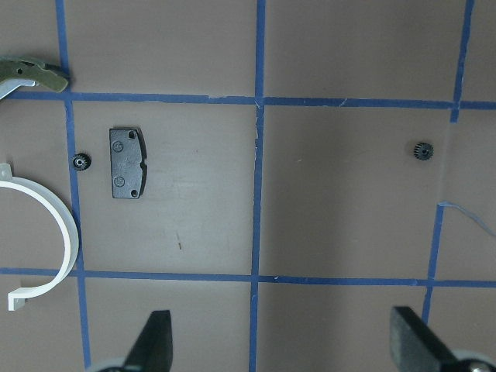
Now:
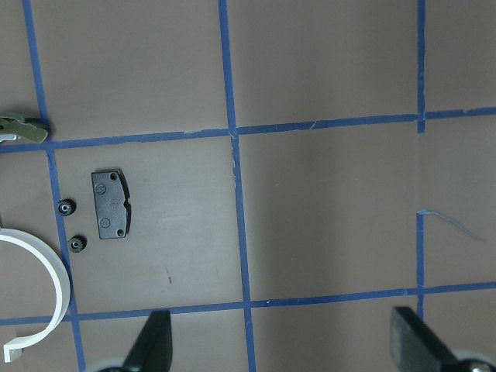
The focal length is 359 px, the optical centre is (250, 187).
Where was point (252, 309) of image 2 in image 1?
[259, 283]
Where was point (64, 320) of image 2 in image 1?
[70, 275]
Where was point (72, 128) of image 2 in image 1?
[93, 80]
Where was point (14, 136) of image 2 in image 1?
[32, 82]
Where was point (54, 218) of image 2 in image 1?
[68, 171]
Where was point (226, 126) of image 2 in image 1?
[253, 95]
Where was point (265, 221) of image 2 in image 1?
[282, 196]
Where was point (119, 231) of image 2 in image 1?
[133, 191]
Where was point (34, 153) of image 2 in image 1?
[52, 102]
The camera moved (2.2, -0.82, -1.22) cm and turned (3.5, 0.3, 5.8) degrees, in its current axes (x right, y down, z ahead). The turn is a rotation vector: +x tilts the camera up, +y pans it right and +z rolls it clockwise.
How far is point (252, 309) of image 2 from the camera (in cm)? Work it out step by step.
Same point in image 1: (259, 283)
Lens distortion: small
Without the rotation = (259, 283) rotated by (-3.5, -0.3, -5.8) degrees = (268, 306)
Shift in x = 268 − 252 = 16 px
Pixels from centre = 268 − 250 = 18 px
Depth = (focal length × move right − pixels from centre × move ahead) ÷ shift = (359 × 2.2 − 18 × (-1.22)) ÷ 16 = (789.8 − (-21.96)) ÷ 16 = 811.76 ÷ 16 = 50.7 cm
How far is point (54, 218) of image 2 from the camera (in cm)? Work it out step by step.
Same point in image 1: (68, 171)
Lens distortion: small
Without the rotation = (68, 171) rotated by (-3.5, -0.3, -5.8) degrees = (66, 212)
Shift in x = 66 − 54 = 12 px
Pixels from centre = 66 − 250 = -184 px
Depth = (focal length × move right − pixels from centre × move ahead) ÷ shift = (359 × 2.2 − (-184) × (-1.22)) ÷ 12 = (789.8 − 224.48) ÷ 12 = 565.32 ÷ 12 = 47.1 cm
